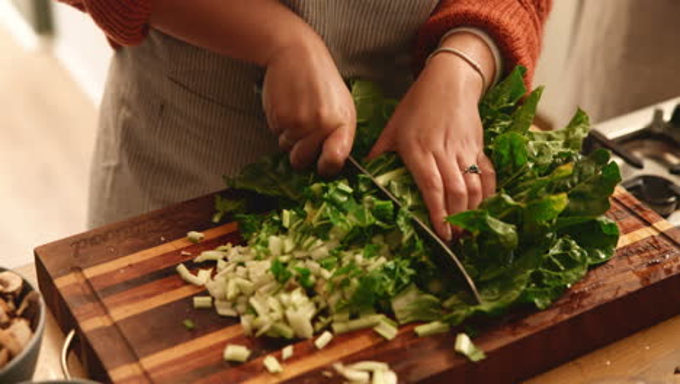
the silver bracelet depth (from camera) (m): 1.32
the chef's knife camera depth (m): 1.22
the silver bracelet at (467, 60) → the chef's knife at (423, 227) length (m): 0.20
